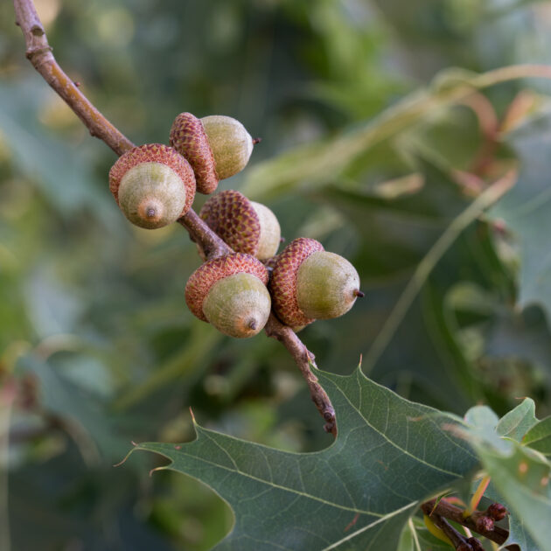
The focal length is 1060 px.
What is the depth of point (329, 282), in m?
0.20
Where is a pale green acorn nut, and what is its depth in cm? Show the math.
Pixel: (238, 305)
Edge pixels: (203, 308), (270, 303)
Apparent size = √((270 - 203)² + (308 - 303)²) = 67 px
Physical size ≈ 1.3 cm
Depth = focal length · physical size / apparent size = 1060 · 1.3 / 67 = 20.6 cm
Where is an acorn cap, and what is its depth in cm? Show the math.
Pixel: (289, 281)
Edge pixels: (284, 323), (299, 237)
Apparent size = √((299 - 284)² + (323 - 237)²) = 87 px
Physical size ≈ 1.7 cm
Depth = focal length · physical size / apparent size = 1060 · 1.7 / 87 = 20.7 cm
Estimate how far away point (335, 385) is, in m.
0.20
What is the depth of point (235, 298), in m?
0.20
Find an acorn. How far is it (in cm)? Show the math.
Pixel: (311, 283)
Edge pixels: (270, 282), (359, 286)
Apparent size = √((359 - 270)² + (286 - 282)²) = 89 px
Physical size ≈ 1.7 cm
Depth = focal length · physical size / apparent size = 1060 · 1.7 / 89 = 20.2 cm
